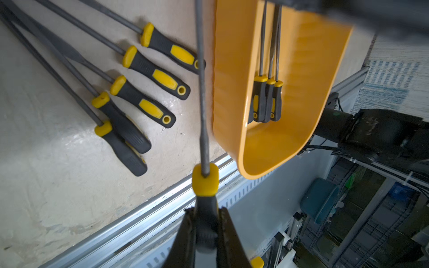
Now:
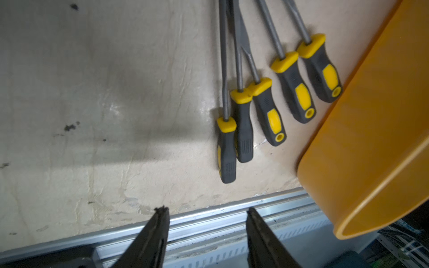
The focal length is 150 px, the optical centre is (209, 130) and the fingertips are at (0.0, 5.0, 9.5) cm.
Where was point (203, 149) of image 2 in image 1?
[104, 156]
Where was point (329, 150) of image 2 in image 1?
[220, 112]
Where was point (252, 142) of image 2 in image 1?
[142, 132]
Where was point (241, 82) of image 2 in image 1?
[93, 88]
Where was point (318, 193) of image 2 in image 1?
[230, 151]
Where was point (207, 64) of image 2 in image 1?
[51, 84]
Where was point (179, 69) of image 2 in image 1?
[20, 98]
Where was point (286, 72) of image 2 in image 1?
[134, 65]
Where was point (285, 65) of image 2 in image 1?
[127, 59]
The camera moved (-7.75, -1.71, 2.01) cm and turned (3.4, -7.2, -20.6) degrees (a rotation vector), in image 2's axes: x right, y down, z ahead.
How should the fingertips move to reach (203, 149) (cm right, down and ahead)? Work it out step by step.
In image 1: (104, 156)
Lens distortion: small
With the camera's turn undone = (104, 156) rotated by (-3.4, 7.2, 20.6) degrees = (126, 130)
Disparity in x = 126 − 203 = -77 px
Pixels from centre = 126 − 209 = -83 px
Depth = (focal length × move right − pixels from centre × move ahead) / disparity = (150 × (-7.75) − (-83) × 2.01) / (-77) = (-1162.5 − (-166.83)) / (-77) = -995.67 / (-77) = 12.9 cm
Right of the camera ≈ -0.4 cm
Down from the camera ≈ 1.5 cm
From the fingertips = (right, down, depth) − fingertips = (-0.4, 1.5, 12.9) − (0.0, 5.0, 9.5) = (-0.4, -3.5, 3.4) cm
Between the fingers? no
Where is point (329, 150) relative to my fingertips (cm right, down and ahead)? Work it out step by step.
In image 1: (220, 112)
Lens distortion: small
With the camera's turn undone = (220, 112) rotated by (-3.4, 7.2, 20.6) degrees = (243, 129)
Disparity in x = 243 − 329 = -86 px
Pixels from centre = 243 − 209 = 34 px
Depth = (focal length × move right − pixels from centre × move ahead) / disparity = (150 × (-7.75) − 34 × 2.01) / (-86) = (-1162.5 − 68.34) / (-86) = -1230.84 / (-86) = 14.3 cm
Right of the camera ≈ 11.6 cm
Down from the camera ≈ 1.7 cm
From the fingertips = (right, down, depth) − fingertips = (11.6, 1.7, 14.3) − (0.0, 5.0, 9.5) = (11.6, -3.3, 4.8) cm
Between the fingers? no
